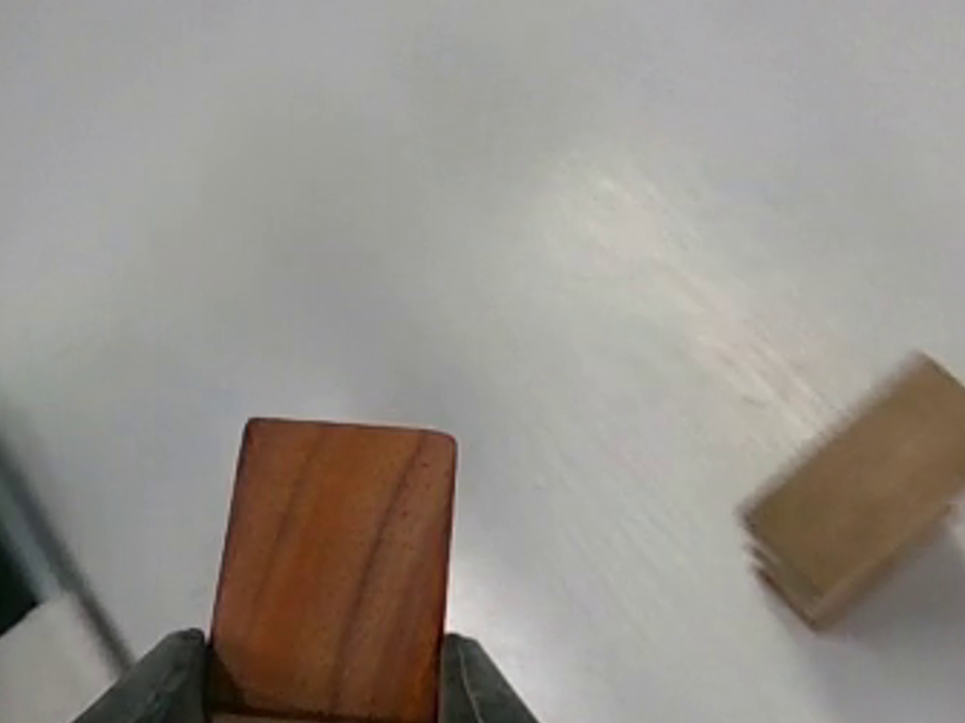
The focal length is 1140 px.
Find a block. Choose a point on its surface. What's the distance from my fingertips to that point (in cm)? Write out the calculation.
Where the fingertips would meet: pixel (322, 662), depth ≈ 14.9 cm
Block: pixel (344, 511), depth ≈ 15.1 cm
Ahead = object depth − fingertip depth = 15.1 − 14.9 = 0.2 cm
Right of the fingertips ≈ 0.3 cm
Down from the fingertips ≈ -2.0 cm
Distance = √(ahead² + right² + down²) = √(0.2² + 0.3² + (-2.0)²) = 2.0 cm
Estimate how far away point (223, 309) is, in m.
0.540
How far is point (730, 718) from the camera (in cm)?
42.6
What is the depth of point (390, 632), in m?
0.144
